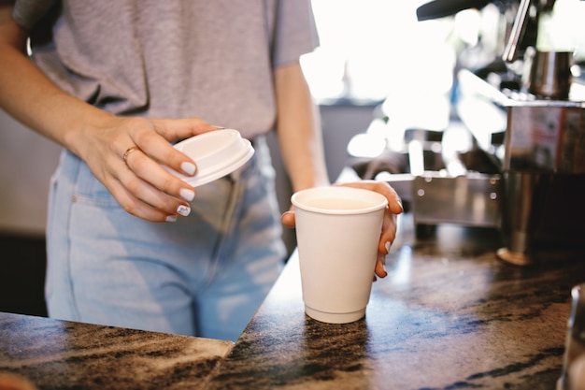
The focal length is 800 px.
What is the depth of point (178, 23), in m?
1.018
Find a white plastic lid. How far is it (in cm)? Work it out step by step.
Pixel: (214, 154)
Edge pixels: (168, 170), (250, 143)
Size in the image = sqrt((250 - 168)^2 + (170 - 143)^2) = 86 px
True size ≈ 8.7 cm
Depth = focal length * true size / size in the image = 800 * 8.7 / 86 = 80.9 cm
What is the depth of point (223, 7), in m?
1.077
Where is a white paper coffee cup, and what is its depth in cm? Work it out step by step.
Pixel: (337, 249)
Edge pixels: (335, 323), (340, 186)
Size in the image = sqrt((340 - 335)^2 + (323 - 186)^2) = 137 px
True size ≈ 13.8 cm
Depth = focal length * true size / size in the image = 800 * 13.8 / 137 = 80.6 cm
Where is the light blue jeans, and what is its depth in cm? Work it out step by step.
Pixel: (164, 256)
Edge pixels: (49, 260), (284, 249)
Size in the image = sqrt((284 - 49)^2 + (260 - 249)^2) = 235 px
True size ≈ 30.3 cm
Depth = focal length * true size / size in the image = 800 * 30.3 / 235 = 103.1 cm
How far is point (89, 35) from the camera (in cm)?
101.2
